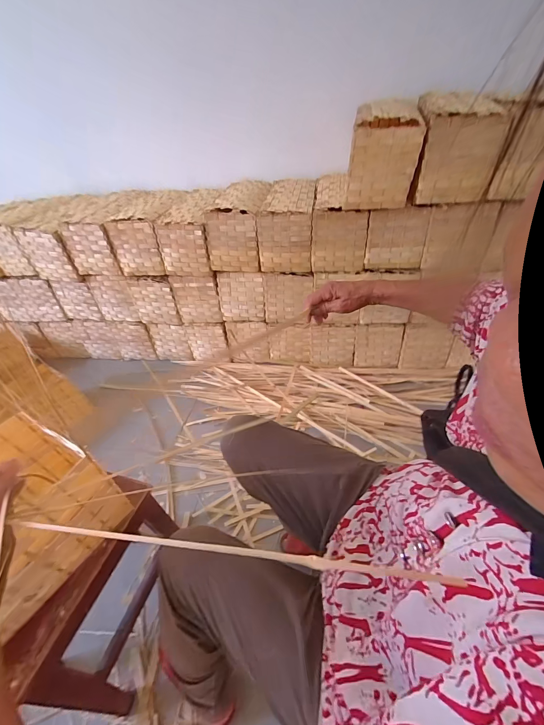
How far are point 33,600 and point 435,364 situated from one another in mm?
1341

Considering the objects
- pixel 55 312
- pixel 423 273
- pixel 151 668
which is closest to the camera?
pixel 151 668

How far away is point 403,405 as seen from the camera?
117.0 cm

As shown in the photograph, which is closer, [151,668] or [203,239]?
[151,668]

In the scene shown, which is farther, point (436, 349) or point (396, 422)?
point (436, 349)

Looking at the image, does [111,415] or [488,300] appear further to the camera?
[111,415]

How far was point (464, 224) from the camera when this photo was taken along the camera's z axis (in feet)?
3.044

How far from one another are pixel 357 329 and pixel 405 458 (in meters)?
0.492

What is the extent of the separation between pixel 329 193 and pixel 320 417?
78.1 centimetres

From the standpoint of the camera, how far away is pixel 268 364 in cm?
137.9

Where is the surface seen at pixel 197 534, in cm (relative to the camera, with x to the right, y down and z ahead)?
(-11.5, 26.7, 48.7)

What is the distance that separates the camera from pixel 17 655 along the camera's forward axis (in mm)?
448

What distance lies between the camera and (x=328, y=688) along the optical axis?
1.080 ft

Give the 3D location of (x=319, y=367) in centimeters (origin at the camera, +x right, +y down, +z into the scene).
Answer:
(20.1, 2.0, 134.0)

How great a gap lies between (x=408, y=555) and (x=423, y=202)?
93.5cm

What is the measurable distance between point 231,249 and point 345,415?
0.724 m

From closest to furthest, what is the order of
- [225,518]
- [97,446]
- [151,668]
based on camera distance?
[151,668] → [225,518] → [97,446]

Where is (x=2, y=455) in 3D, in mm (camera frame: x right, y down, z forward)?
(-471, 162, 549)

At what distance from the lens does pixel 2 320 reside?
1496mm

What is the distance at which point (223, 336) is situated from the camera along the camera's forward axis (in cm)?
136.1

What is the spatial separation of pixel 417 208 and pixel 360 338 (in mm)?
488

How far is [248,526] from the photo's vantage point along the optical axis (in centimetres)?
90.0

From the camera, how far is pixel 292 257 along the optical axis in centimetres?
108.6
